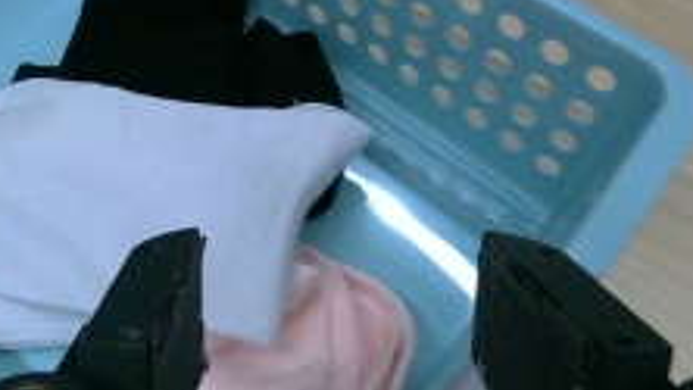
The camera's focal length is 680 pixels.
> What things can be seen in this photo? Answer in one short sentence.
A blue basket with round holes holds white, black and pink fabric items, with two black gripper fingers in front.
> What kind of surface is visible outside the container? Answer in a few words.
A light wood-look surface
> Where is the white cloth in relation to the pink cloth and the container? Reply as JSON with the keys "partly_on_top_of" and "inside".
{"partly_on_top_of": "pink cloth", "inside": "blue basket"}
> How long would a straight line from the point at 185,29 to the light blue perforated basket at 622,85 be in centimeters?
16.4
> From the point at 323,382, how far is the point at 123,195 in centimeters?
9.2
